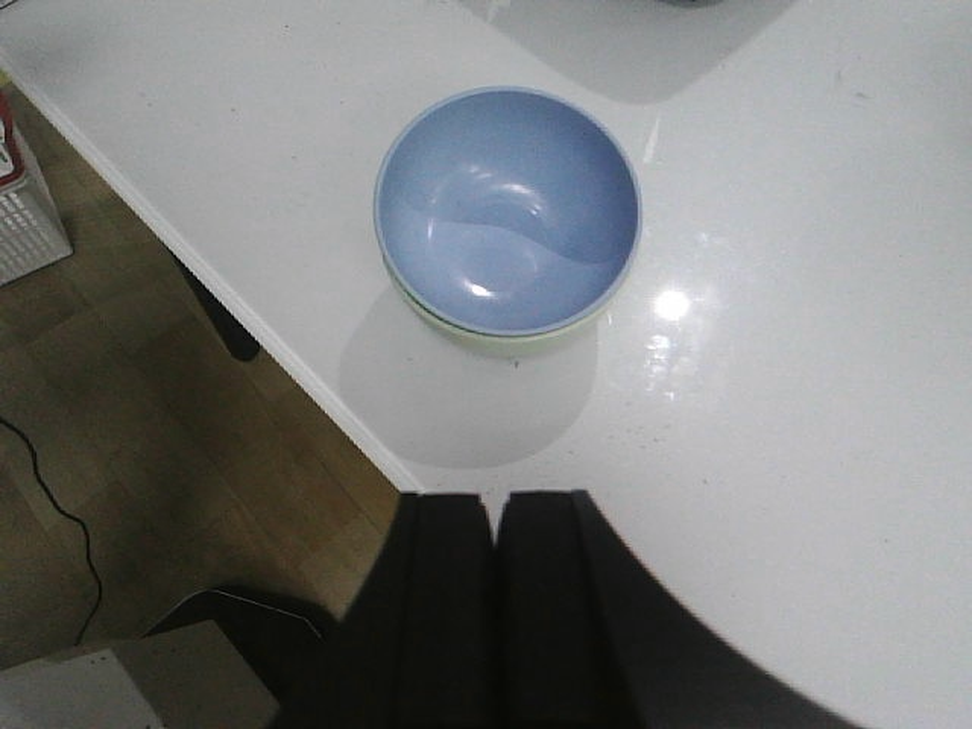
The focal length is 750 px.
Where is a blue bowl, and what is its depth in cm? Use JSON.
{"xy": [508, 219], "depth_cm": 43.5}
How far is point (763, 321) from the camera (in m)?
0.425
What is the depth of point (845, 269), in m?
0.441
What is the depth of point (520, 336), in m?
0.358
